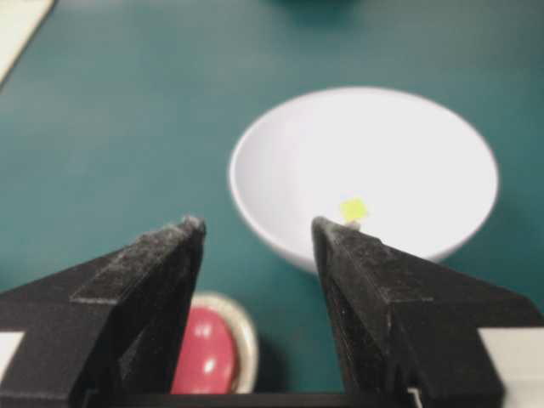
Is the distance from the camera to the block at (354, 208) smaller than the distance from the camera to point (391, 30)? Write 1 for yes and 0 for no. 1
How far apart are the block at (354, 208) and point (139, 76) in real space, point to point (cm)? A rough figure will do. Approx. 28 centimetres.
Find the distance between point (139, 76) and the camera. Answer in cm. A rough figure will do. Approx. 53 centimetres.
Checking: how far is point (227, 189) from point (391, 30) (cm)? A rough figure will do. Approx. 27 centimetres.
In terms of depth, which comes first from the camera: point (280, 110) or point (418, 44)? Point (280, 110).
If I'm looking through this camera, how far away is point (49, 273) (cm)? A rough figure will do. Approx. 37 centimetres.
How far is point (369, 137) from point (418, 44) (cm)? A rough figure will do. Approx. 20 centimetres.
